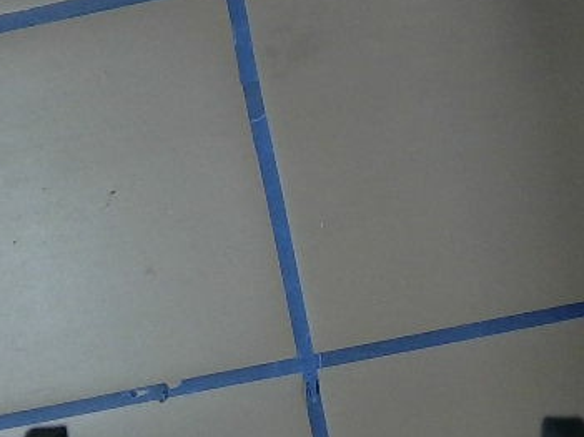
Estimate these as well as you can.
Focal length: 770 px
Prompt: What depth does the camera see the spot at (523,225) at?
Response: Approximately 475 millimeters

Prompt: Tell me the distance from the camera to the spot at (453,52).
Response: Approximately 446 millimeters

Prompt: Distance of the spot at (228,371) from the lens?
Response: Approximately 488 millimeters

